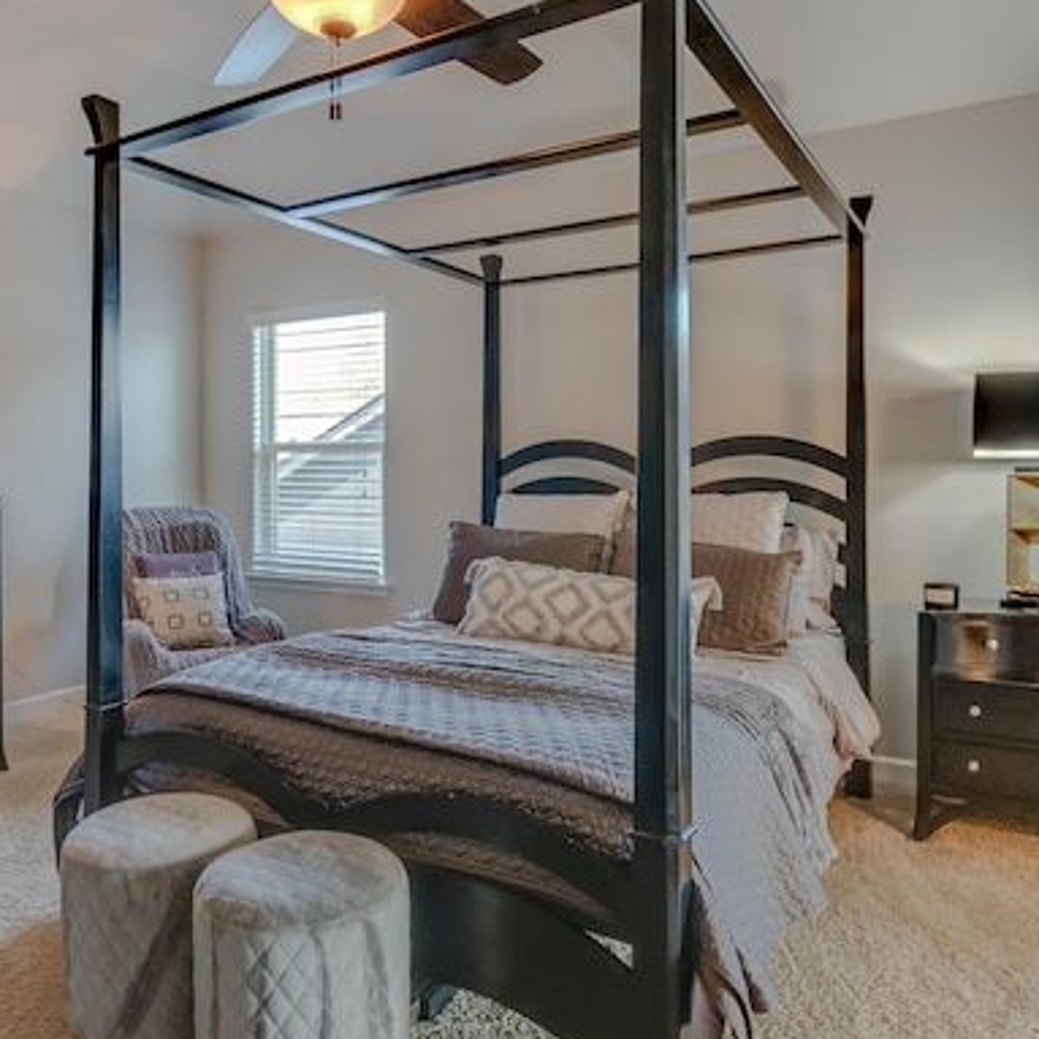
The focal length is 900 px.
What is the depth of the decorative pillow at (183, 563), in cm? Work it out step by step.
Opposite edges: (132, 567), (224, 562)
Physical size ≈ 42.9 cm
Apparent size = √((224 - 132)² + (567 - 562)²) = 92 px
Depth = focal length · physical size / apparent size = 900 · 42.9 / 92 = 419.7 cm
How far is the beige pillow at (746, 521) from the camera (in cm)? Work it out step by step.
Opposite edges: (690, 520), (785, 520)
Physical size ≈ 33.8 cm
Apparent size = 785 - 690 = 95 px
Depth = focal length · physical size / apparent size = 900 · 33.8 / 95 = 320.2 cm
